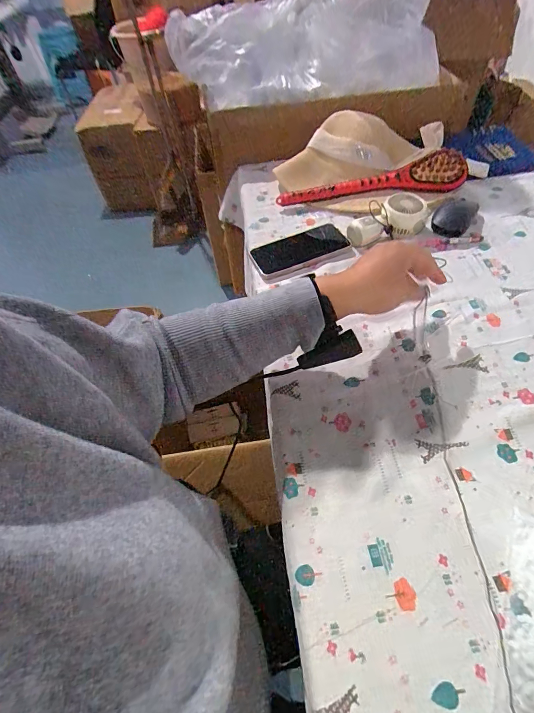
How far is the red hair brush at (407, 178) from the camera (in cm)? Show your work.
Edges: (282, 207), (462, 156)
Actual size across the view ~ 33.7 cm
Size in pixels = sqrt((462 - 282)**2 + (207 - 156)**2) = 187 px
Focal length ~ 360 px
Distance from the camera = focal length * actual size / size in pixels = 360 * 33.7 / 187 = 64.9 cm
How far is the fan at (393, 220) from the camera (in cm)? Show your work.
Edges: (346, 228), (429, 208)
Actual size across the view ~ 13.8 cm
Size in pixels = sqrt((429 - 346)**2 + (228 - 208)**2) = 85 px
Distance from the camera = focal length * actual size / size in pixels = 360 * 13.8 / 85 = 58.4 cm
